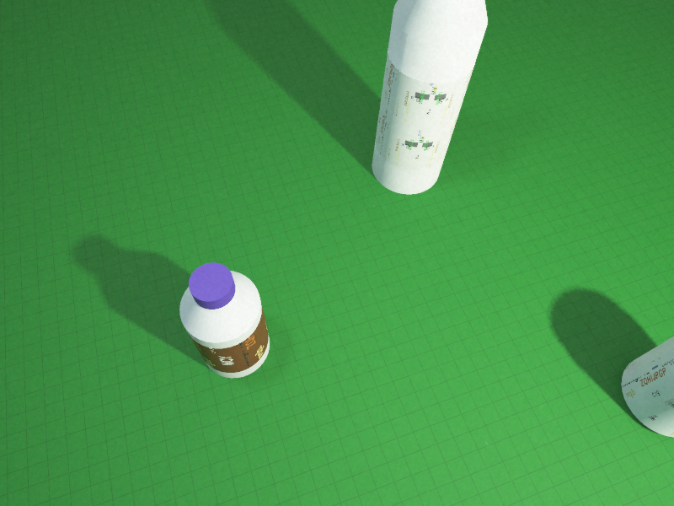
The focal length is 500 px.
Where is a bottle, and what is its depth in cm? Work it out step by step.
Location: (225, 320)
Edge pixels: (192, 339), (260, 299)
Apparent size = √((260 - 192)² + (339 - 299)²) = 79 px
Real size ≈ 5.6 cm
Distance = focal length × real size / apparent size = 500 × 5.6 / 79 = 35.4 cm
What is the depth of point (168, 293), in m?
0.470
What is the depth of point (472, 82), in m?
0.636
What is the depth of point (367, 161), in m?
0.562
